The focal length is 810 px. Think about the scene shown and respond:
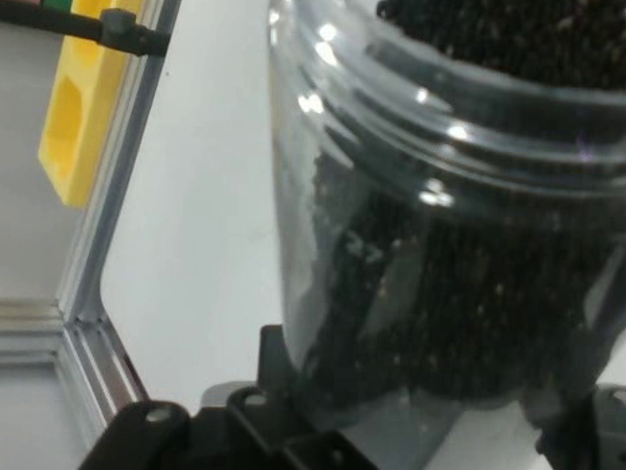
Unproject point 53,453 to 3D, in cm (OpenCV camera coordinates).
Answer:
(-27.2, 22.8, 85.0)

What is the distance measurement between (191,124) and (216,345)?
19.2cm

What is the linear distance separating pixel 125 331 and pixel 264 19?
0.336m

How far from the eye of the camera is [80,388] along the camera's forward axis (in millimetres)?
883

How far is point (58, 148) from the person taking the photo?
0.995 metres

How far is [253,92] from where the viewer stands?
0.610m

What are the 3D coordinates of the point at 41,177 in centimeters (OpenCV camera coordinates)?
(-45.6, -9.7, 134.8)

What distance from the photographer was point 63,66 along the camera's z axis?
991 millimetres

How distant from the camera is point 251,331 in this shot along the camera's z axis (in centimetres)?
59.3

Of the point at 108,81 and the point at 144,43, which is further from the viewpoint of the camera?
the point at 108,81

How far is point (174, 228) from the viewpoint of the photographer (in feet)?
2.308

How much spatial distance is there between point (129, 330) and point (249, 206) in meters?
0.230

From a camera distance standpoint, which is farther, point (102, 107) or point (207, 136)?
point (102, 107)

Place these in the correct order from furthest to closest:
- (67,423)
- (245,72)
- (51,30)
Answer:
1. (67,423)
2. (51,30)
3. (245,72)

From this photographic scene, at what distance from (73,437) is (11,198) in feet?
1.742

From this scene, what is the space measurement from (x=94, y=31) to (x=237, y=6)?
0.180 meters

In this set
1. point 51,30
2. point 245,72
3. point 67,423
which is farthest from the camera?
point 67,423

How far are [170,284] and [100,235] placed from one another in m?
0.247

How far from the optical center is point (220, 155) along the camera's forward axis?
64.6 centimetres

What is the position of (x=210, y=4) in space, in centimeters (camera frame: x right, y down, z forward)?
(-8.6, -19.4, 67.8)

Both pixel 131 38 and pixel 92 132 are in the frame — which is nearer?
pixel 131 38

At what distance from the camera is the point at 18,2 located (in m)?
0.707

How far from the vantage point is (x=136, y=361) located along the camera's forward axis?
29.38 inches
